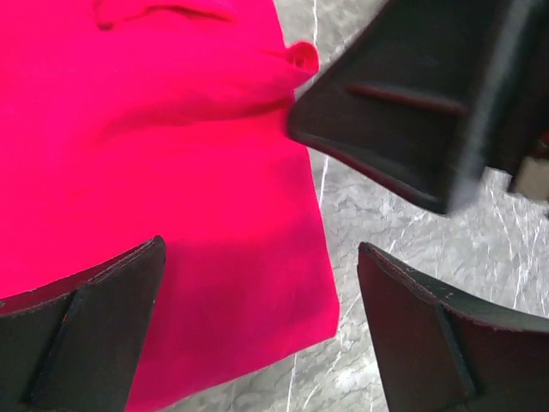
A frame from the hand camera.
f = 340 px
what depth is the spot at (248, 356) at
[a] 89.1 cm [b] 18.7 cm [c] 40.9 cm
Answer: b
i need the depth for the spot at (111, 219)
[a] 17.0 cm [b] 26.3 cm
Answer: a
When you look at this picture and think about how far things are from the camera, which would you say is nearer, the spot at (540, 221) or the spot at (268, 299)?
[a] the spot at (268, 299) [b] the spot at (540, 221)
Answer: a
